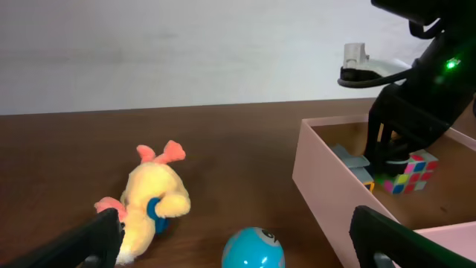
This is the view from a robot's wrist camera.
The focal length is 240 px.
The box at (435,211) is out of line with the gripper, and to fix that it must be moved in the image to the left.
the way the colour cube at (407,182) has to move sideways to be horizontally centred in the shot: left.
